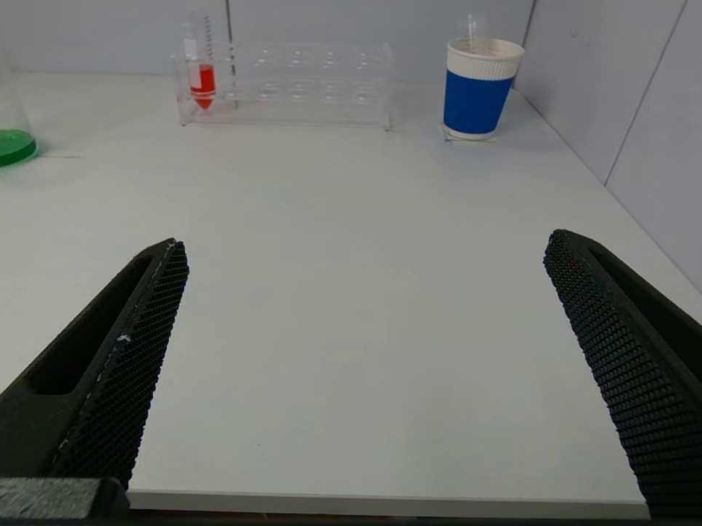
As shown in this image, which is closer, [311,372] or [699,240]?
[311,372]

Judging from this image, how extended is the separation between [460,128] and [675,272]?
0.254 m

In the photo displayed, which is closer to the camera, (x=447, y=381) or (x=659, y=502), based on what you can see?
(x=659, y=502)

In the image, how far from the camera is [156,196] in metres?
0.409

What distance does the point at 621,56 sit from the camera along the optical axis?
446 millimetres

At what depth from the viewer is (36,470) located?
0.202 feet

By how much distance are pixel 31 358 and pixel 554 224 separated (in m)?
0.393

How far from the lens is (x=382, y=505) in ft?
0.712

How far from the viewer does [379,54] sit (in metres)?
0.644

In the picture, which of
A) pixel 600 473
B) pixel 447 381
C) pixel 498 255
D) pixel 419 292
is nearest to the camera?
pixel 600 473

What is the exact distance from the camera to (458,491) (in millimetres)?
220

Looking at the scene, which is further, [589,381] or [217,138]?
[217,138]

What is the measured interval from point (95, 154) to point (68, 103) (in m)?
0.161

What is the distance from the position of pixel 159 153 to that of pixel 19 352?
263 mm

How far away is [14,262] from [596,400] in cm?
38.9

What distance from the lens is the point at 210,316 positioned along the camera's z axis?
29.9 cm

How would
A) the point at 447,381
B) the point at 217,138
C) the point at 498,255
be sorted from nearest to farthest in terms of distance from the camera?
1. the point at 447,381
2. the point at 498,255
3. the point at 217,138

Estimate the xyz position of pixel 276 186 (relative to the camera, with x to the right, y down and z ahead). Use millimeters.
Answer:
(-68, -69, 431)

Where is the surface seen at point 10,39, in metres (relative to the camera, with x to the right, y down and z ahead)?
(-0.467, -0.306, 0.629)

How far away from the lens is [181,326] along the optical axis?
291 mm

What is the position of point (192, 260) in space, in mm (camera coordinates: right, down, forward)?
(-116, -2, 342)

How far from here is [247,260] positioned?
1.134ft

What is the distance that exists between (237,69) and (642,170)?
20.26 inches
